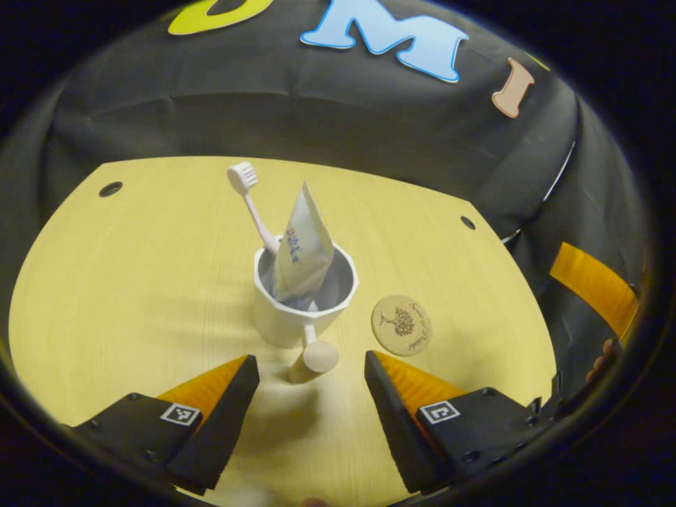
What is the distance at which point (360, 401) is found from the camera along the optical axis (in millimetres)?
244

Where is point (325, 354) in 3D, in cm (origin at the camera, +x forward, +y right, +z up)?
(16.1, -0.8, -9.0)

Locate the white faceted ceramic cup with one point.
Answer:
(304, 300)

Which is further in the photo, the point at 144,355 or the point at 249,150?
the point at 249,150

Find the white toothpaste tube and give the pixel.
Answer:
[302, 246]

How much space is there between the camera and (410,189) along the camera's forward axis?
70.9cm

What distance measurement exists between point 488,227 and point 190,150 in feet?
3.59

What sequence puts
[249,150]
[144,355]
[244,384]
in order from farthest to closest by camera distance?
[249,150], [144,355], [244,384]

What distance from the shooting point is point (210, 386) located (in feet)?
0.29

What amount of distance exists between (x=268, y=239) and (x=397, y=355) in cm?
27.3

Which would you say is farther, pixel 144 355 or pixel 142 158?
pixel 142 158

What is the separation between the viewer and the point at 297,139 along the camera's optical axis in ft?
1.85

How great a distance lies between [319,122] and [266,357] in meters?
0.64

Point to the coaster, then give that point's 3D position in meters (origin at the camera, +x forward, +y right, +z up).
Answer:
(402, 324), at (0.348, 0.110, -0.132)

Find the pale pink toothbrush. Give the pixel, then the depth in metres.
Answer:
(251,204), 0.191 metres

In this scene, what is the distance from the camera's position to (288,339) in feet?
0.78

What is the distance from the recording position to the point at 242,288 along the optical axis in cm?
31.4

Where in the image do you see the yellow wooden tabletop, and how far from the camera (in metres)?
(144, 282), 0.257 metres

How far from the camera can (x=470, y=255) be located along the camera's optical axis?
1.847 ft

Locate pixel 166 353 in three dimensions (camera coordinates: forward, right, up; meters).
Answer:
(0.204, -0.221, -0.152)

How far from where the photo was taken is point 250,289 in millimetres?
317

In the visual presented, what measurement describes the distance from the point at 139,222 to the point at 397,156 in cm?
73.6
